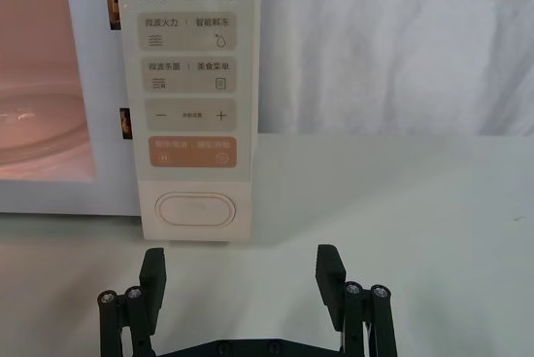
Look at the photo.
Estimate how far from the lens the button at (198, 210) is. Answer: 27.6 centimeters.
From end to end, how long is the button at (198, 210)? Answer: 5.6 centimeters.
